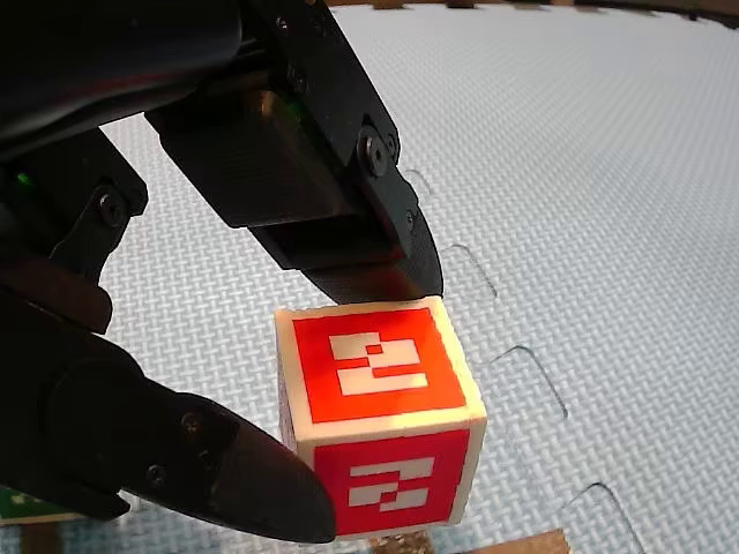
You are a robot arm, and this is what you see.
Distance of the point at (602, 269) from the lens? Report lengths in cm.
26.2 cm.
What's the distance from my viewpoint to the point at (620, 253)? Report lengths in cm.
27.1 cm.
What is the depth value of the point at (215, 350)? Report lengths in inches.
9.2 in.
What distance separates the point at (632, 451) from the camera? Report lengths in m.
0.194 m.
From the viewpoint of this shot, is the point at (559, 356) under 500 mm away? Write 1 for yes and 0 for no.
1
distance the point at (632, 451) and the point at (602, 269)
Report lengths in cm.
8.8 cm.
